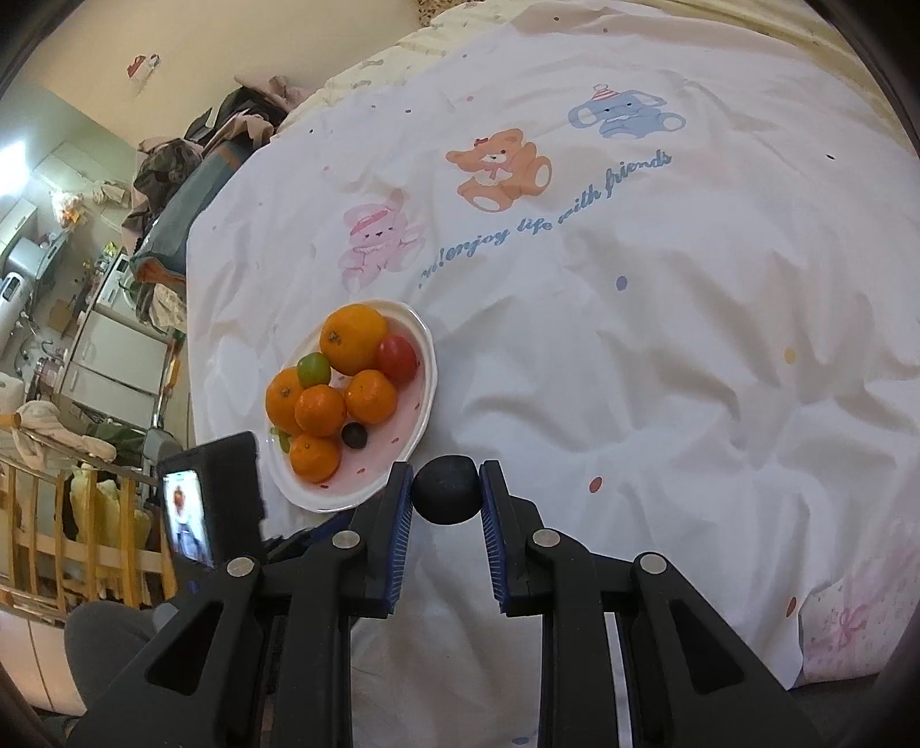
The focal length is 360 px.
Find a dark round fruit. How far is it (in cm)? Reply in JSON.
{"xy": [447, 496], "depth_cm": 11.0}
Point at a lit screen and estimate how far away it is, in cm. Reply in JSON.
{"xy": [187, 518], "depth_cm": 11.7}
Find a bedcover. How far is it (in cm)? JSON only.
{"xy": [662, 346], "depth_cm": 18.9}
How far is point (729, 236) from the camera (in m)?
0.169
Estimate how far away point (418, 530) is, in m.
0.236
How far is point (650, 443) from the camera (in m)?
0.181
